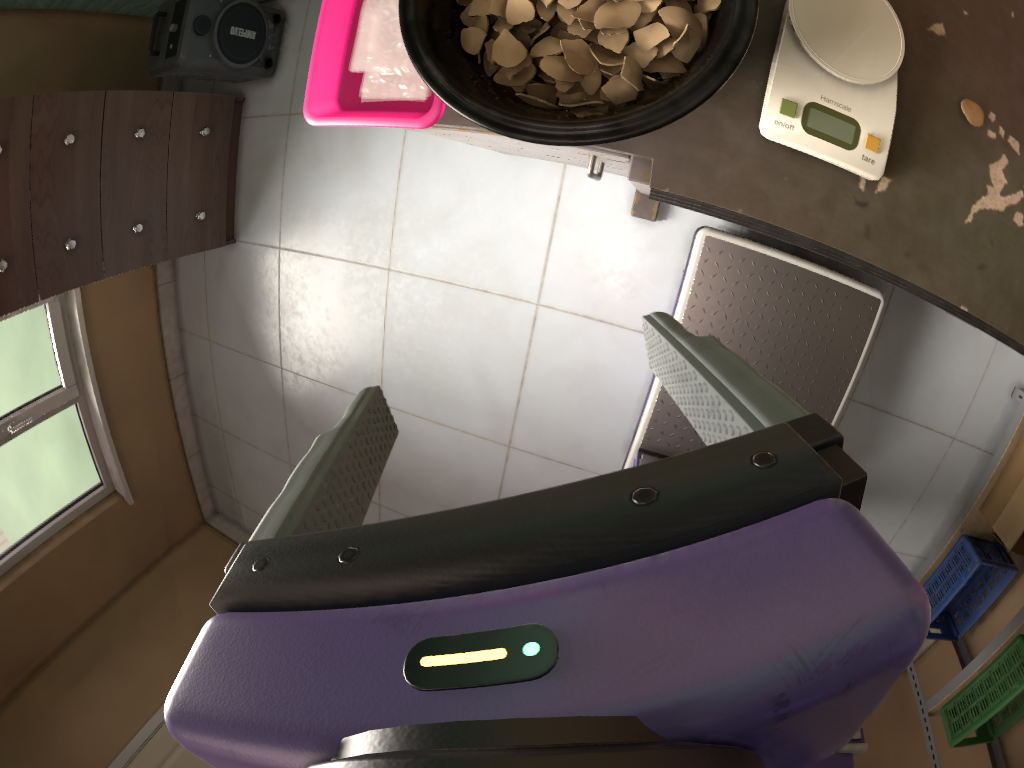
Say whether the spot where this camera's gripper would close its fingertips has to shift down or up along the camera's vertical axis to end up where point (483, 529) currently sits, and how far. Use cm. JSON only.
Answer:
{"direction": "down", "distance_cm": 2.6}

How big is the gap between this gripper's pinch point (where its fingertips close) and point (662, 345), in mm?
62

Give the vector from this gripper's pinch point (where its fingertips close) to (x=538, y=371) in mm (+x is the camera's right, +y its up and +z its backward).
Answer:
(79, 35, -1195)

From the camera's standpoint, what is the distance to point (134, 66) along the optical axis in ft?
3.51

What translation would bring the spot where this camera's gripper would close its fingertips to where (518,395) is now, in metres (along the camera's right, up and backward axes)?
(0.019, -0.039, -1.247)

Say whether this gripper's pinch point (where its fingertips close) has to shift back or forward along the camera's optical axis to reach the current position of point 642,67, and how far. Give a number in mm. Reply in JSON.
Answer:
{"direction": "forward", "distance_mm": 164}

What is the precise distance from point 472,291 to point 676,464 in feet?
4.31

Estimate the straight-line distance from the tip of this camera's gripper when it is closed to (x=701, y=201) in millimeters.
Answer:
389

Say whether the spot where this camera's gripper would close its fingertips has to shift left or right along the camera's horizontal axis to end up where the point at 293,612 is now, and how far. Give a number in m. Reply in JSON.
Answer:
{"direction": "left", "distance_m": 0.036}

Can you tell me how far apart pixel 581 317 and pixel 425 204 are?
57.5 centimetres

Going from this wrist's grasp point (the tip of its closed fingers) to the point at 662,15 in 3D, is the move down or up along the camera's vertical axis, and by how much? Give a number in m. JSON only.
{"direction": "up", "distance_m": 0.335}

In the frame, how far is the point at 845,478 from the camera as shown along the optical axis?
67mm

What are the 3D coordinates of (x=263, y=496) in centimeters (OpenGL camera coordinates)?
(-132.1, -59.8, -212.3)

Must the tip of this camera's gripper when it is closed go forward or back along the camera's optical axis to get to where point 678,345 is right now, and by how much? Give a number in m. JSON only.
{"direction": "back", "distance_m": 0.046}

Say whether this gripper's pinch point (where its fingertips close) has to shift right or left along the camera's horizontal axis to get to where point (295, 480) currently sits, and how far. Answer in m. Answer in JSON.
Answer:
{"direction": "left", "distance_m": 0.067}

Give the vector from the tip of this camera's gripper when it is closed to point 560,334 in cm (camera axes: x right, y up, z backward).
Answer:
(14.0, 14.1, -112.9)

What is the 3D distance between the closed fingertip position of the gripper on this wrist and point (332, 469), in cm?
8.4

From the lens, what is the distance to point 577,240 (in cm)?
119.4

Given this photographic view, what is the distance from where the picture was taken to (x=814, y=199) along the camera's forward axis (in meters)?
0.40

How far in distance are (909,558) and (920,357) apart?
33.68 inches
